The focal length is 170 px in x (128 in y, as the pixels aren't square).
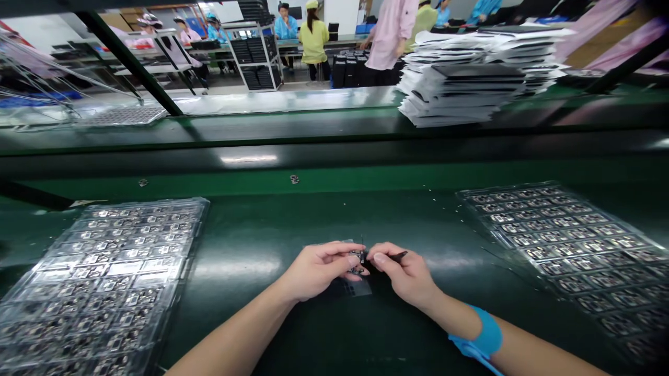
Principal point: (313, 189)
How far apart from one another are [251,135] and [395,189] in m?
0.599

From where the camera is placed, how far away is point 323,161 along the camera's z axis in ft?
1.840

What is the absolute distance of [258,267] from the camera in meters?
0.320

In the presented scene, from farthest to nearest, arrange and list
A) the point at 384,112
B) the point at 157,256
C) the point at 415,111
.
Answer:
the point at 384,112 > the point at 415,111 > the point at 157,256

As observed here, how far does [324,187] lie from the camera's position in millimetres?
466

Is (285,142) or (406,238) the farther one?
(285,142)

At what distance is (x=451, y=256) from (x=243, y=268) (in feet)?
1.334

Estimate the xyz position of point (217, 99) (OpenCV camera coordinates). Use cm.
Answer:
(-57.1, -71.5, 99.3)

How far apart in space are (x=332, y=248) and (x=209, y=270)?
262mm

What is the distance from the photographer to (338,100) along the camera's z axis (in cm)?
265.6

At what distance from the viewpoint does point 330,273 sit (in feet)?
0.716

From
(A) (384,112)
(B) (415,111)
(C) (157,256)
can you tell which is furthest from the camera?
(A) (384,112)

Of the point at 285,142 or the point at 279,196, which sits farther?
the point at 285,142

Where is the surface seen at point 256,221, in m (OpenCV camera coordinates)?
(-0.134, 0.102, 0.394)

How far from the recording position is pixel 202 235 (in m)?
0.374

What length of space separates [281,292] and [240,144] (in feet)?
2.129

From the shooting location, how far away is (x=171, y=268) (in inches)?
11.99

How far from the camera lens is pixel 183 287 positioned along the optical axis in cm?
30.2

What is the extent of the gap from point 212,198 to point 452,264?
575 millimetres

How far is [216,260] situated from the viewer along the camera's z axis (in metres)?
0.338

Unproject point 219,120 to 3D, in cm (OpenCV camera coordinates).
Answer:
(-44.5, -43.0, 78.8)

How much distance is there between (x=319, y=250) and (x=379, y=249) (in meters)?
0.089

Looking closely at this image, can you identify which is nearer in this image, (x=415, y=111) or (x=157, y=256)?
(x=157, y=256)
